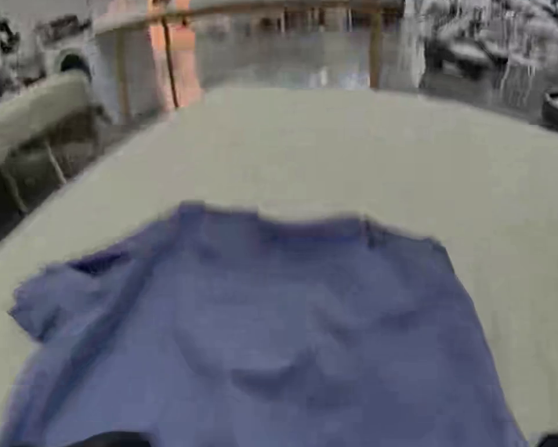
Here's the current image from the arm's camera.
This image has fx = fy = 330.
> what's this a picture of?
it's a blurry view of a blue short-sleeved shirt spread out on a light-coloured surface in a cluttered room.
> When you look at this picture and think about how far things are from the camera, which would you say is nearer, the spot at (314, 50) or the blue short-sleeved shirt near (299, 407)?
the blue short-sleeved shirt near (299, 407)
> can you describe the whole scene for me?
a blue shirt is laid out on a big pale surface, with one short sleeve showing on the left. dark tips poke in at the bottom edge, probably parts of the gripper. behind it there's a blurry, cluttered room with a wooden-looking frame and a glowing orange patch.
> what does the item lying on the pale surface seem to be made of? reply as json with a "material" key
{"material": "fabric"}
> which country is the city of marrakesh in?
marrakesh is in morocco.
